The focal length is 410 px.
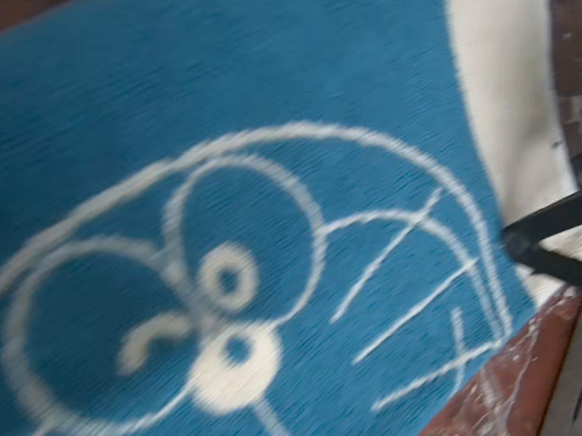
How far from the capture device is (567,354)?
24.7 centimetres

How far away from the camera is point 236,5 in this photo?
122 millimetres

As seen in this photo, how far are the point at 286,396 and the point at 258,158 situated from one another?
0.07 m

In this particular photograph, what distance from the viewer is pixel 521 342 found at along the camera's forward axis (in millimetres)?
226

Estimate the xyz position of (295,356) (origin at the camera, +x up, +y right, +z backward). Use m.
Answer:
(-0.045, 0.002, -0.138)

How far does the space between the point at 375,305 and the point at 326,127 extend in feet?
0.21

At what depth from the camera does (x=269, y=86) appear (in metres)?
0.12

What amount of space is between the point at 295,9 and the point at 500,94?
9.7 centimetres

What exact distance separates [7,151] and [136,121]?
30 mm

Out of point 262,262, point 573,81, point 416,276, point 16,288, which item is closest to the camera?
point 16,288

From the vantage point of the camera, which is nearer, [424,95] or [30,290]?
[30,290]

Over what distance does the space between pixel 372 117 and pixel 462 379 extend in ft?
0.36

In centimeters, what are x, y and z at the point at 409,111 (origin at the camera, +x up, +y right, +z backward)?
(3.5, 4.3, -14.5)

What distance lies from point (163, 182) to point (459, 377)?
0.14 metres

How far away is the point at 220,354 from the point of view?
0.13 m

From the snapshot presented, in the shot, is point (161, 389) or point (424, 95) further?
point (424, 95)

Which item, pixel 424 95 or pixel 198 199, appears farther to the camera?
pixel 424 95

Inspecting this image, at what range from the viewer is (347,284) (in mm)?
143

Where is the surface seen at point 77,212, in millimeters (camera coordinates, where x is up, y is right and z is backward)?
(1, -53, -109)

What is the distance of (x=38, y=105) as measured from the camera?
0.348 ft

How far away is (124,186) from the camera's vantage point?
113 mm

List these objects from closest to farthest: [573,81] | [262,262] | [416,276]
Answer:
1. [262,262]
2. [416,276]
3. [573,81]

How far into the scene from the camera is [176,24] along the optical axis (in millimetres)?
117
